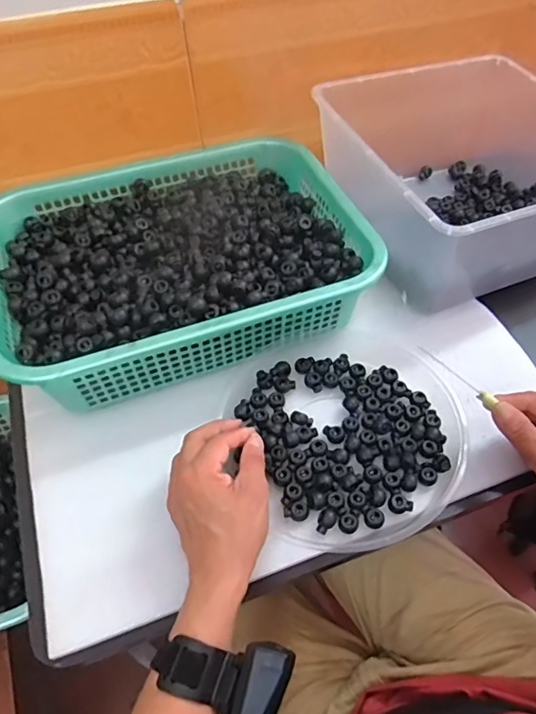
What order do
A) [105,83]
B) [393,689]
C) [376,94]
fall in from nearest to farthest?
[393,689] < [105,83] < [376,94]

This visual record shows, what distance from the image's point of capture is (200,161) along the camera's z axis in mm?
684

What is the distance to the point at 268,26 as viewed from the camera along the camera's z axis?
614 millimetres

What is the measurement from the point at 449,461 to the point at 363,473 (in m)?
0.082

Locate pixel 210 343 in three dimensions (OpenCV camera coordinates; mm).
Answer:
(-54, -12, 525)

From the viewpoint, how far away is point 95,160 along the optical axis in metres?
0.646

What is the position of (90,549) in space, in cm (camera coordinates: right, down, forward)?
(-15.3, 16.7, 46.5)

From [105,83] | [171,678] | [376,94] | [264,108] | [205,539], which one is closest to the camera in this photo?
[171,678]

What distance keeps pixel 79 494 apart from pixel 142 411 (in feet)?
0.316

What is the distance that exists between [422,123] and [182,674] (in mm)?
797

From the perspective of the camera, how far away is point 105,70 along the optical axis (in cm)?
59.5

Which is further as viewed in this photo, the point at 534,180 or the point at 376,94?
the point at 376,94

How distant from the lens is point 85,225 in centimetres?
63.4

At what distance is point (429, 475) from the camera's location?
0.480 m

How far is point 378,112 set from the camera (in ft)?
2.817

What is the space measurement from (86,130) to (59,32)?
9.1 cm

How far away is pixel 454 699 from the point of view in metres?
0.438

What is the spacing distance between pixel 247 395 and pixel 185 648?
0.247 metres

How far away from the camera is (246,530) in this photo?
406 millimetres

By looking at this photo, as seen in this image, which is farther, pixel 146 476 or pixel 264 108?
pixel 264 108

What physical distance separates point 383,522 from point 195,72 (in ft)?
1.715

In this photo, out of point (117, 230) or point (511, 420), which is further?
point (117, 230)

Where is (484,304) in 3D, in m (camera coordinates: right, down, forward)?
(0.260, -0.063, 0.627)
